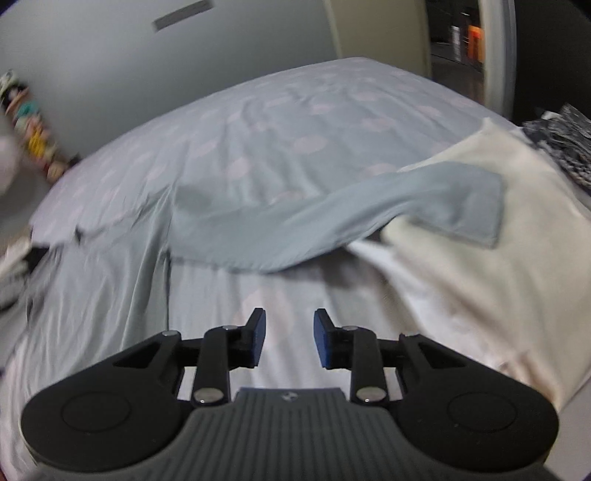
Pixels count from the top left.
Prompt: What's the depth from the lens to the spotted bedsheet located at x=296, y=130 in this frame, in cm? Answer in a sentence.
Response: As far as I can tell, the spotted bedsheet located at x=296, y=130 is 58.3 centimetres from the camera.

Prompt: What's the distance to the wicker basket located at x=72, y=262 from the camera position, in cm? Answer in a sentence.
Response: No wicker basket in view, so I can't say.

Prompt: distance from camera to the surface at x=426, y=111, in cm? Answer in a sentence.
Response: The range from the camera to the surface at x=426, y=111 is 54.5 centimetres.

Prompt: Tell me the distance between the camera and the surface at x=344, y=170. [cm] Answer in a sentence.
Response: The depth of the surface at x=344, y=170 is 44.2 centimetres.

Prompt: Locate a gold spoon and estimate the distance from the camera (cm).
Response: I can't tell, because I don't see any gold spoon.

